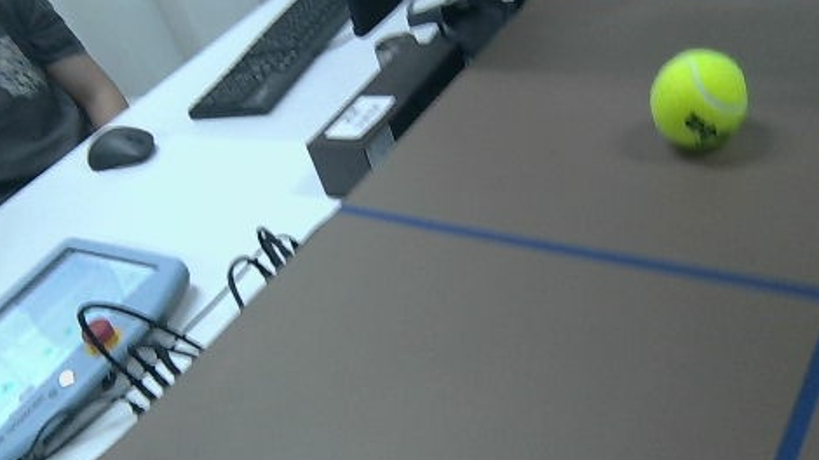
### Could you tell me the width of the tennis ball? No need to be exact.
67 millimeters.

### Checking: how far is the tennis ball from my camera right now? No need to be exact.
585 millimeters.

